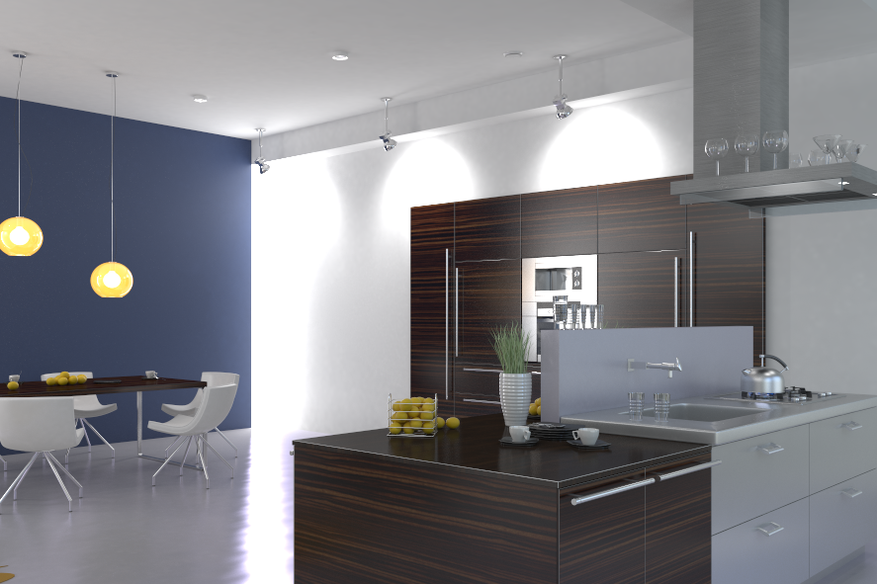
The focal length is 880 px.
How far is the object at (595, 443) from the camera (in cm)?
343.4
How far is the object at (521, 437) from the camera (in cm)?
350.8
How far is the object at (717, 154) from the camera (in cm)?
476.4
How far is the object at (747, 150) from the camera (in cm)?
465.4
